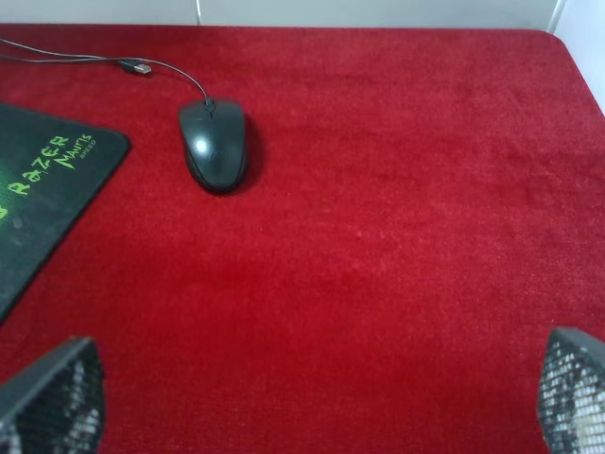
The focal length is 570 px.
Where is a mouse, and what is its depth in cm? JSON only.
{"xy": [213, 123], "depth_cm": 48.6}
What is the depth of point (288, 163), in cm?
51.1
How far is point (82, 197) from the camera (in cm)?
47.6
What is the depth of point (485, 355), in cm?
39.4
